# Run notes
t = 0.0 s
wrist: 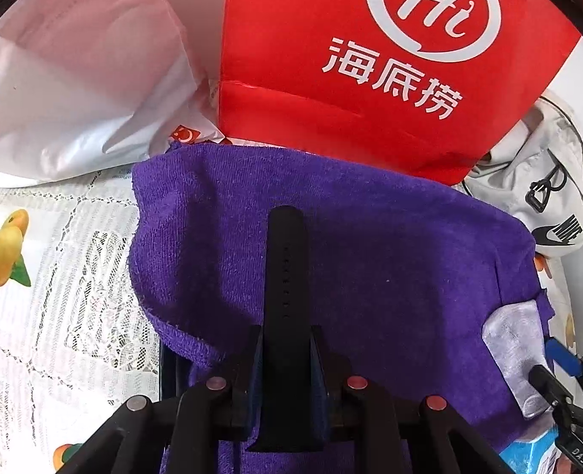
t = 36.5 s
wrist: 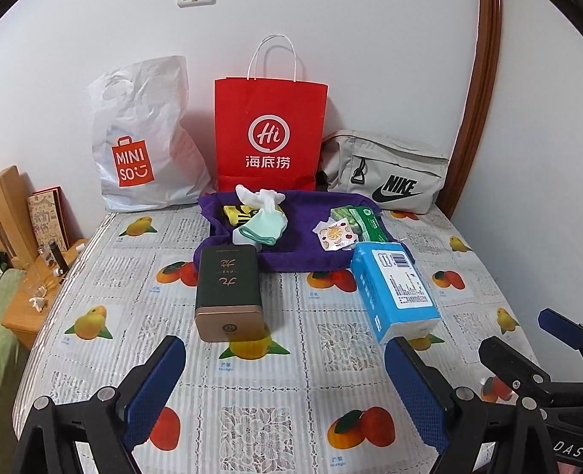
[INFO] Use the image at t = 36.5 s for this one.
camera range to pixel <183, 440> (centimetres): 19.7
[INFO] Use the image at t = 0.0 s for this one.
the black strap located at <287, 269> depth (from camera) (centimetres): 12.4
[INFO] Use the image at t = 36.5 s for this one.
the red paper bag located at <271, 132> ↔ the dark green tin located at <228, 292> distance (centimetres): 36.1
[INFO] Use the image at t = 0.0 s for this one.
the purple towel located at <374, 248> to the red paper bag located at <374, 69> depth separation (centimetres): 4.1
